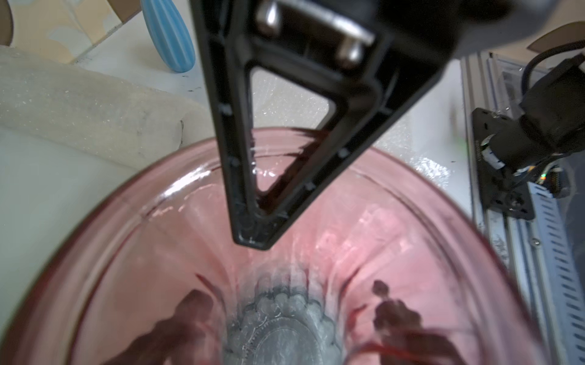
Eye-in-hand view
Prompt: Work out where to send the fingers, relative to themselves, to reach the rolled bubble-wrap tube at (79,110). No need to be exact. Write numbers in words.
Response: Left two hundred forty millimetres, up fifty-one millimetres, forward one hundred seventy-seven millimetres

